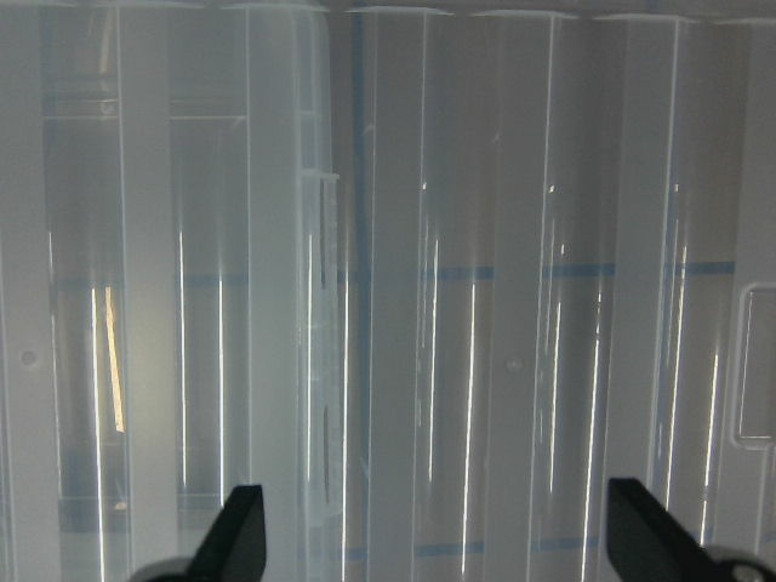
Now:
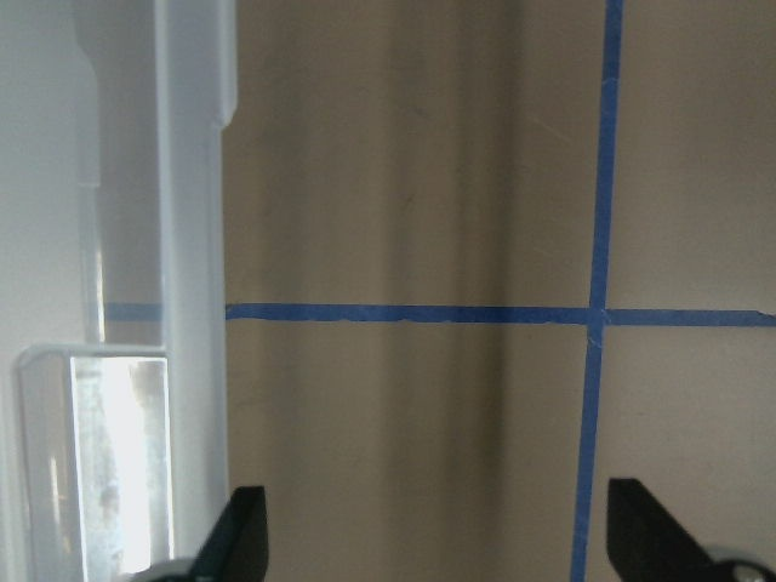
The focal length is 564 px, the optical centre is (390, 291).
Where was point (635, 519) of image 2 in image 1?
on the gripper
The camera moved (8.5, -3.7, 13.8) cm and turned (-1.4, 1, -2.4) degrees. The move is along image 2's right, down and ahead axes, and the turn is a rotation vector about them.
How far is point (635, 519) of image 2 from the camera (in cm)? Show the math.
Match in image 1: it moves with the camera, so can't triangulate
Depth: about 12.6 cm
